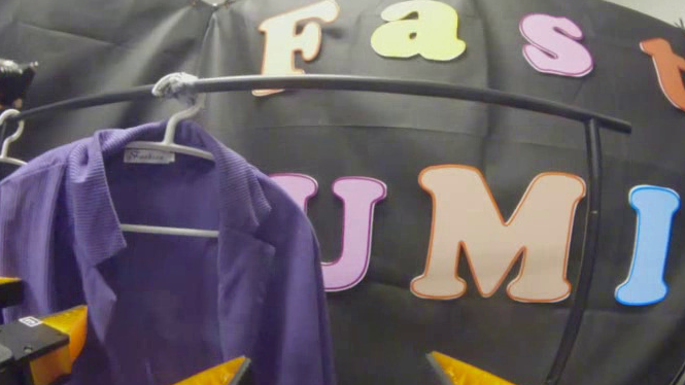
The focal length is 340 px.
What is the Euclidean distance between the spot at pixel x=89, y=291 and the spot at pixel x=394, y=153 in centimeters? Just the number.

63.1

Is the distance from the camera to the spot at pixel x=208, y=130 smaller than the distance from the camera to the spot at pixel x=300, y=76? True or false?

False

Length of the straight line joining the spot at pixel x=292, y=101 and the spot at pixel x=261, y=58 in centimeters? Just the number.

24.0

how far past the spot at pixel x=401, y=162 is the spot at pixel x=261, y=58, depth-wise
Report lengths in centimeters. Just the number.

21.0

